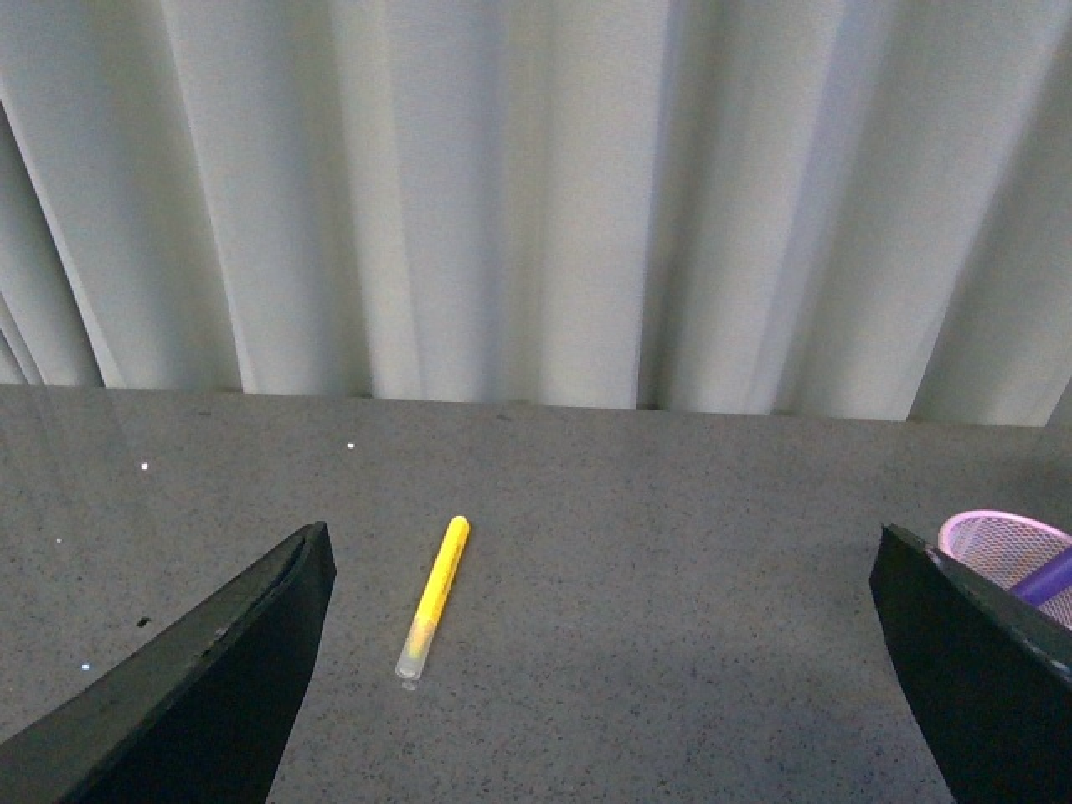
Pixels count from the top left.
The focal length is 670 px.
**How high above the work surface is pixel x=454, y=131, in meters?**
0.257 m

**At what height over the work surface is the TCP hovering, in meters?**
0.264 m

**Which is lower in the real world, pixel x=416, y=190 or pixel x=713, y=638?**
pixel x=713, y=638

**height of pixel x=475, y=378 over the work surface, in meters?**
0.024 m

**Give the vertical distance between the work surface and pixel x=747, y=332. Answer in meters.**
0.091 m

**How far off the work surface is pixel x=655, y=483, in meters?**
0.000 m

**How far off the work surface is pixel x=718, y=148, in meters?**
0.249 m

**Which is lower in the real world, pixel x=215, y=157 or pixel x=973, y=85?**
pixel x=215, y=157

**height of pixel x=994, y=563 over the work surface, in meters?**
0.060 m

